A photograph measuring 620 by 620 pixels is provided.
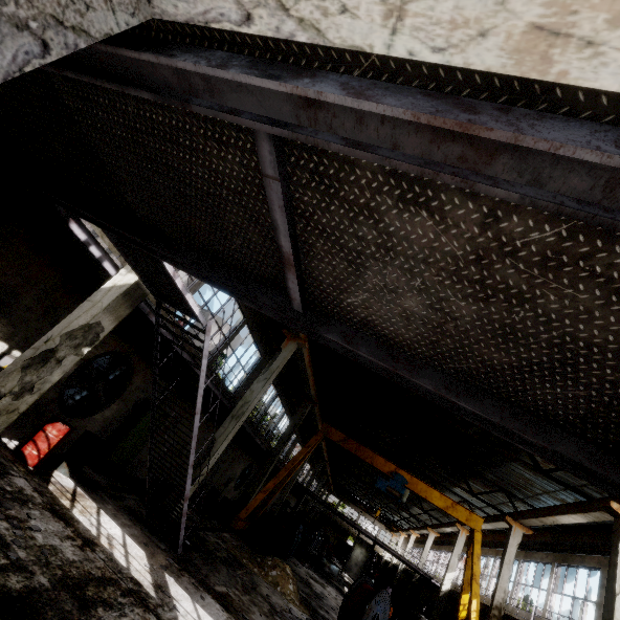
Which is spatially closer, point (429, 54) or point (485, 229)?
point (429, 54)

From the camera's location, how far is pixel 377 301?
8.22 feet

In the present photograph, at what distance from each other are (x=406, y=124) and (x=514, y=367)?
1726mm

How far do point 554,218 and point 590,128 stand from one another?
389mm

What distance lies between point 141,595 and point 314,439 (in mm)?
13719

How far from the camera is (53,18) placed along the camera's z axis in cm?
131

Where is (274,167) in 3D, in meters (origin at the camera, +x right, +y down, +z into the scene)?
(-0.20, -0.83, 1.93)

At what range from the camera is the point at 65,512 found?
697 centimetres

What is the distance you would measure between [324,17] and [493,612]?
2157cm

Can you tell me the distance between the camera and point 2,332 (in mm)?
7377

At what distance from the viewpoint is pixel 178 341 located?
8.71m

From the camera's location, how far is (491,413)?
2.54m

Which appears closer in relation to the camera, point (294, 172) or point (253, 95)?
point (253, 95)

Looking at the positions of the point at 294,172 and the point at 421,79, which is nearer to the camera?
the point at 421,79

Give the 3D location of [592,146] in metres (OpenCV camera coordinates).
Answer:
(0.86, -0.50, 1.00)

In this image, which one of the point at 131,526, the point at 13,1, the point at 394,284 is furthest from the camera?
the point at 131,526

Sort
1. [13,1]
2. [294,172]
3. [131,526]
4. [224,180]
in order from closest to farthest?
[13,1]
[294,172]
[224,180]
[131,526]

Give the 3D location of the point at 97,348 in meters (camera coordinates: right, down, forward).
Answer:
(-5.98, 1.07, 9.60)

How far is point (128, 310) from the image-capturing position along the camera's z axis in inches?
244

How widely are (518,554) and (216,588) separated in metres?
22.0

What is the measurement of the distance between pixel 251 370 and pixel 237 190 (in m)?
17.1

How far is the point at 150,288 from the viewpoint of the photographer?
6.08m

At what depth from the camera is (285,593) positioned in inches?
488
